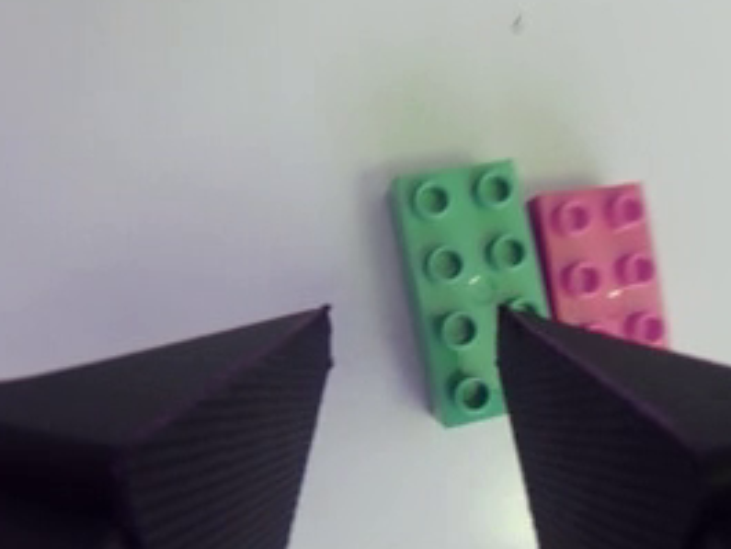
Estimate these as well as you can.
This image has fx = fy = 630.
Quick one: depth of the large red brick at pixel (599,257)? Round it. Say it as you would aloud. Fifteen centimetres.
Estimate the camera's range to the spot at pixel (506,252). Round it. Say it as you would aloud. Fifteen centimetres.
What distance separates the large green brick at pixel (462,257) from the camera? Round it. Say it as you would aloud. Fifteen centimetres.
How far does the camera sit from the spot at pixel (288,233)? Round it. Say it as you would aloud. Seventeen centimetres.
Looking at this photo, what's the depth of the spot at pixel (17,95)? Round it. Say it as you would aloud. Sixteen centimetres.
